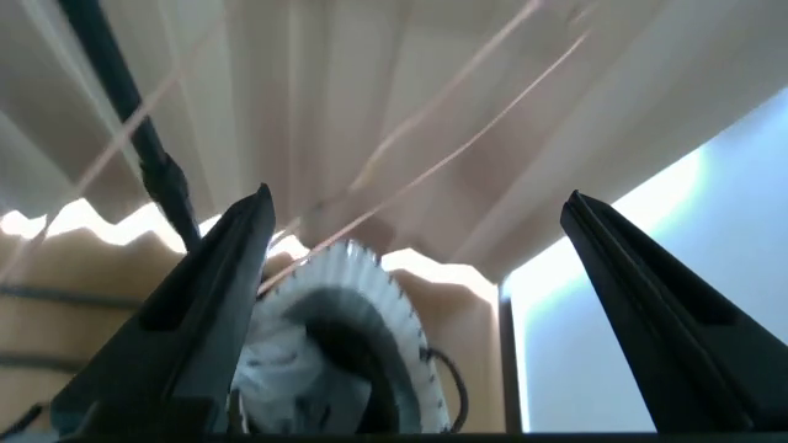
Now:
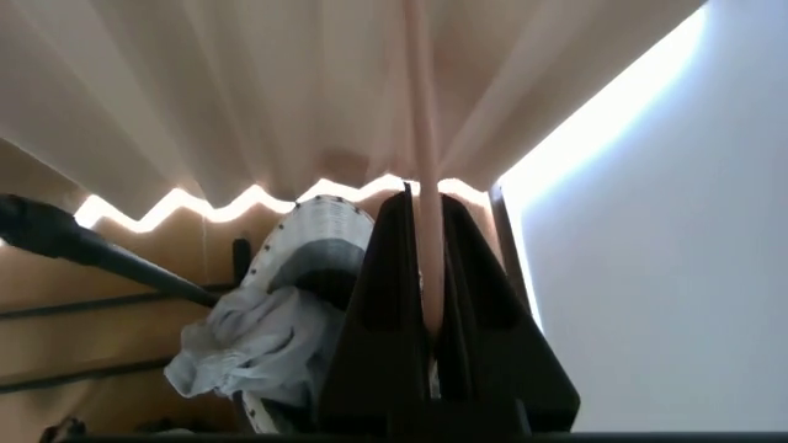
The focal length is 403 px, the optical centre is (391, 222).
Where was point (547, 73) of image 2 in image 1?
[563, 184]
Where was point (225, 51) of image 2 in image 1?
[306, 109]
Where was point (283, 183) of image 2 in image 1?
[315, 236]
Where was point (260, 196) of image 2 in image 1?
[290, 244]
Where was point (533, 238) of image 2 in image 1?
[533, 337]
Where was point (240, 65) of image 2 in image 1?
[313, 123]
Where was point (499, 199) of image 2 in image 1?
[506, 298]
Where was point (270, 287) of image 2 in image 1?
[284, 313]
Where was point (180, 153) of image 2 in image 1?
[238, 185]
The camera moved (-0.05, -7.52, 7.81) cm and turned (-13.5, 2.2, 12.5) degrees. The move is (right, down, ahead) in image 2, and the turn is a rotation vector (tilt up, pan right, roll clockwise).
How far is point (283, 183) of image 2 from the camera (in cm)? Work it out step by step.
In image 1: (315, 236)
Lens distortion: small
Corrected for the turn = (315, 236) rotated by (13.5, -2.2, -12.5) degrees = (292, 159)
Parallax in y = 159 - 183 = -24 px
Pixels from centre = 159 - 222 = -63 px
Depth = (focal length * move down - pixels from centre * move ahead) / parallax = (403 * (-7.52) - (-63) * 7.81) / (-24) = (-3030.56 - (-492.03)) / (-24) = -2538.53 / (-24) = 105.8 cm
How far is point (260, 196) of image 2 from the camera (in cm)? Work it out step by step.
In image 1: (290, 244)
Lens distortion: small
Corrected for the turn = (290, 244) rotated by (13.5, -2.2, -12.5) degrees = (269, 172)
Parallax in y = 172 - 196 = -24 px
Pixels from centre = 172 - 222 = -50 px
Depth = (focal length * move down - pixels from centre * move ahead) / parallax = (403 * (-7.52) - (-50) * 7.81) / (-24) = (-3030.56 - (-390.5)) / (-24) = -2640.06 / (-24) = 110.0 cm
